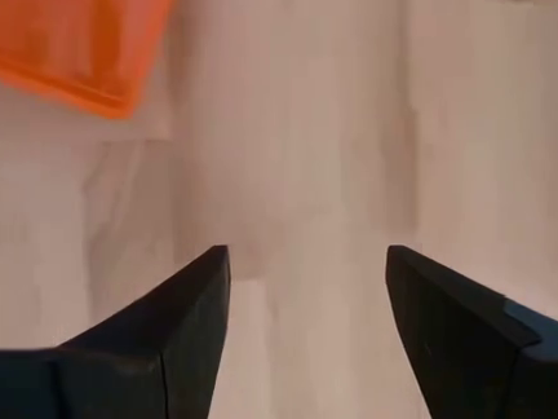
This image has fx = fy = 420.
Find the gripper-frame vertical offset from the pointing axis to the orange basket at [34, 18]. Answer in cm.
up by 6.2

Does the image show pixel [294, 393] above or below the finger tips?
below

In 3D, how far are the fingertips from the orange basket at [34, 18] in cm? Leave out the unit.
19.2

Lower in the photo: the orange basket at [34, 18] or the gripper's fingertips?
the gripper's fingertips

